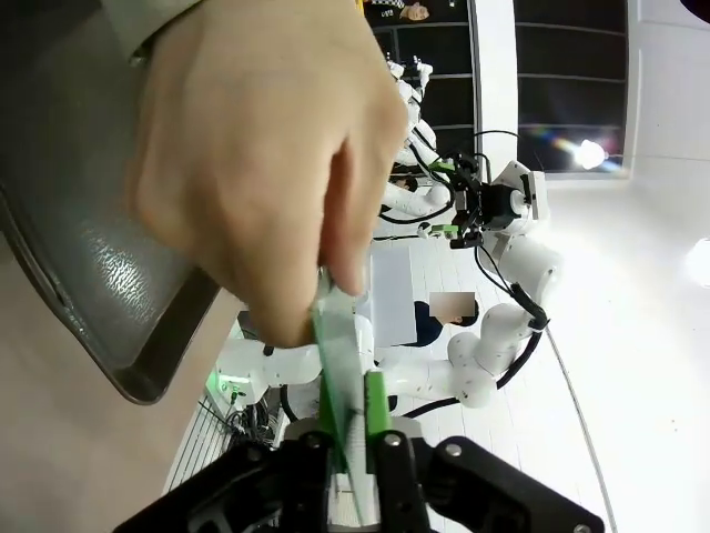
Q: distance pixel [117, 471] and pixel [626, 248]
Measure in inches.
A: Close to 193.2 inches.
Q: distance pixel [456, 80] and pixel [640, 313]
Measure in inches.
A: Close to 151.7 inches.
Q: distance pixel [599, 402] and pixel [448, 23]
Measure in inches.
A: Close to 191.1 inches.
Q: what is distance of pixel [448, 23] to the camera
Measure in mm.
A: Its depth is about 4613 millimetres.
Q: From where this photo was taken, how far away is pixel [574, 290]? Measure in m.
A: About 3.588 metres.
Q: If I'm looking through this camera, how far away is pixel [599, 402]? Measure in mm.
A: Depth: 2601 millimetres.
